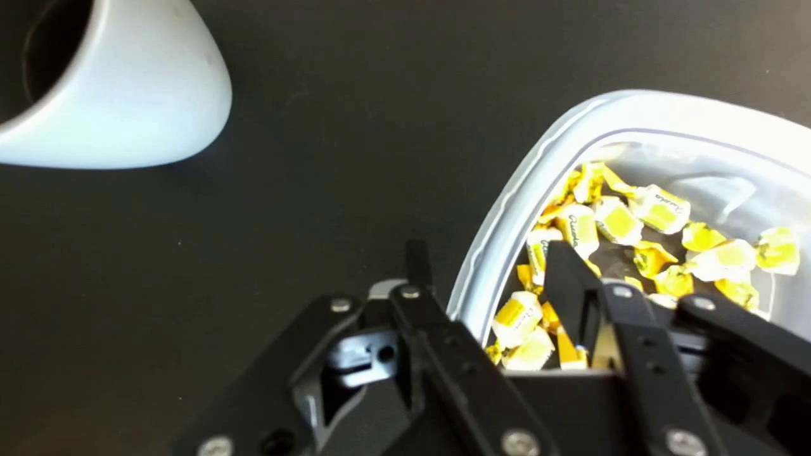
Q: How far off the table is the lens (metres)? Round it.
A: The camera is at 0.22 meters.
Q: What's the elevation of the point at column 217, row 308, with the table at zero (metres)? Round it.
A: Its height is 0.00 meters.
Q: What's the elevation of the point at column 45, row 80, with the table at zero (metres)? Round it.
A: It's 0.03 meters up.
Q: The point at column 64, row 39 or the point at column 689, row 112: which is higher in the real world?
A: It's the point at column 689, row 112.
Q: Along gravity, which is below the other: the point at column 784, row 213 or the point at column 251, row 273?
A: It's the point at column 251, row 273.
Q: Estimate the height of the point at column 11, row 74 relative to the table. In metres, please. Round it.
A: Its height is 0.04 meters.
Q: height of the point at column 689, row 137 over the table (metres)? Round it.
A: Its height is 0.05 meters.
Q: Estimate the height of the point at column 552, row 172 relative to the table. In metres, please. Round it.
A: Its height is 0.05 meters.
